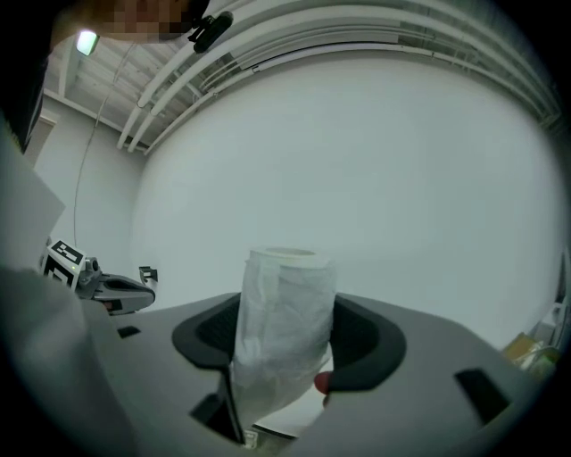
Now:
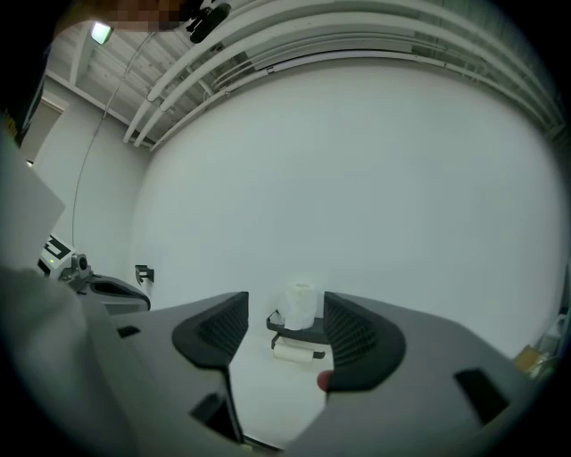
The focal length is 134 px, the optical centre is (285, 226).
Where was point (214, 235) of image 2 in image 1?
[211, 233]
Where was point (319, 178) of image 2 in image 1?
[302, 176]
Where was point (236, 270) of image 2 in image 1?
[232, 264]
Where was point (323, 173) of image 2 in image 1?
[305, 171]
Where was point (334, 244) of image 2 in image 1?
[316, 235]
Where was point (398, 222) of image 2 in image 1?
[375, 213]
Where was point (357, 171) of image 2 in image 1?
[336, 168]
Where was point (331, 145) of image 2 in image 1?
[313, 144]
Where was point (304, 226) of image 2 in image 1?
[289, 220]
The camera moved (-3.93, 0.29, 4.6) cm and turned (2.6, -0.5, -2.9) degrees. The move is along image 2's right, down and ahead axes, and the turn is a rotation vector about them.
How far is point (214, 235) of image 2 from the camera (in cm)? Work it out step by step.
In image 1: (211, 233)
Lens distortion: too large to triangulate
Estimated depth ≈ 52.6 cm
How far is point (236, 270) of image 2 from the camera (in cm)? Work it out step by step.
In image 1: (232, 264)
Lens distortion: small
Corrected for the turn = (232, 264) rotated by (-2.6, 0.5, 2.9) degrees = (231, 268)
Shift in x = 231 − 236 = -5 px, too small to triangulate
Estimated depth ≈ 45.6 cm
